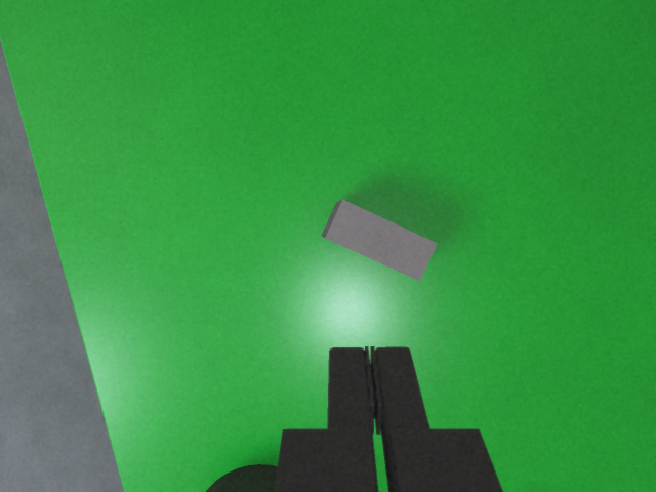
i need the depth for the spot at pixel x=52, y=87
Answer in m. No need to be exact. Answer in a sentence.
The spot at pixel x=52, y=87 has a depth from the camera of 0.30 meters.
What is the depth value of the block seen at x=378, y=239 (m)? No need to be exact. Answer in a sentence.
The scene depth at the block seen at x=378, y=239 is 0.28 meters.
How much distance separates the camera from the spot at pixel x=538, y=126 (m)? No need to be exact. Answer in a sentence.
From where the picture was taken, the spot at pixel x=538, y=126 is about 0.33 meters away.
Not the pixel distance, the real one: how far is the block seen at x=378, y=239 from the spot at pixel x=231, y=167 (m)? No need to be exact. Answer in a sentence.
The estimated distance from the spot at pixel x=231, y=167 to the block seen at x=378, y=239 is 0.13 meters.
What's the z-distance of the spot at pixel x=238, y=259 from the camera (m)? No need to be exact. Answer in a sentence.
The scene depth at the spot at pixel x=238, y=259 is 0.31 meters.
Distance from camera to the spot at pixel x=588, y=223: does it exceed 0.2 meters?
Yes.
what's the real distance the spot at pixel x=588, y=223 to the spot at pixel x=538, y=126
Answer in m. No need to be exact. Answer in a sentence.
In the real scene, the spot at pixel x=588, y=223 and the spot at pixel x=538, y=126 are separated by 0.09 meters, point to point.
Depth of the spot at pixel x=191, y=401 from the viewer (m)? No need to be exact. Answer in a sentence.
The distance between the lens and the spot at pixel x=191, y=401 is 0.32 meters.
